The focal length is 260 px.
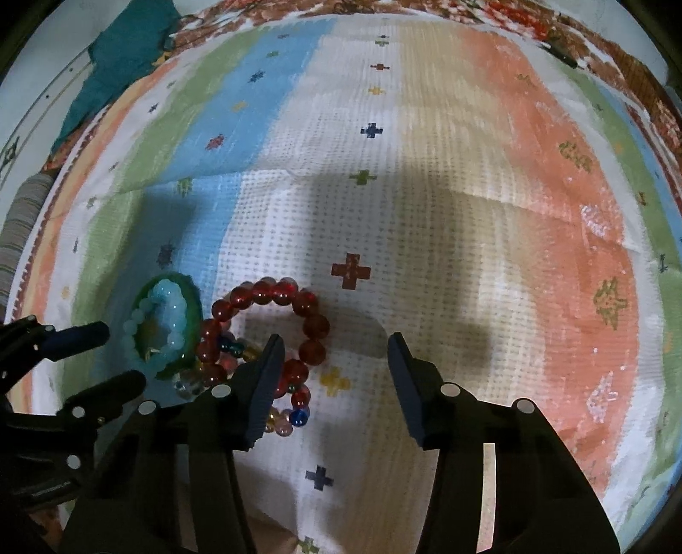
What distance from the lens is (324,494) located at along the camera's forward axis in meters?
0.106

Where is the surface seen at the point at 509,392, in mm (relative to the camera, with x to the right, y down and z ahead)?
(90, 61, 109)

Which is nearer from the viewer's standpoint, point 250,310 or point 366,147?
point 250,310

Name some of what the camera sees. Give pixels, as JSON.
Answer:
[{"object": "teal fabric", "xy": [124, 55]}, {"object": "red bracelet", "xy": [272, 293]}, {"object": "blue bracelet", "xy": [170, 315]}]

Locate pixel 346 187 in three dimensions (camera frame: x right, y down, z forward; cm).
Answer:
(0.4, -5.5, 15.2)

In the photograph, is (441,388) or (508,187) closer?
(441,388)

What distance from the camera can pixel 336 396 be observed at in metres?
0.122

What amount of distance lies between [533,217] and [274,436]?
20.5 cm

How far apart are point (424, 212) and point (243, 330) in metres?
0.122

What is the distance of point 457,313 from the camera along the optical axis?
125 millimetres

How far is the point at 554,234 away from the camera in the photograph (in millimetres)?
129

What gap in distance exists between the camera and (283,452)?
0.116 meters

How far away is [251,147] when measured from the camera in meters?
0.184

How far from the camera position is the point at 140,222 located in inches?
7.14

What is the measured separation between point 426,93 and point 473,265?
166 mm

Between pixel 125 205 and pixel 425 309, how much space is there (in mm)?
285

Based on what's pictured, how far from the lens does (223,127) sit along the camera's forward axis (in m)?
0.202

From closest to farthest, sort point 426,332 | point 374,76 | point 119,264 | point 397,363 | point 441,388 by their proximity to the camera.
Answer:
point 441,388 → point 397,363 → point 426,332 → point 119,264 → point 374,76
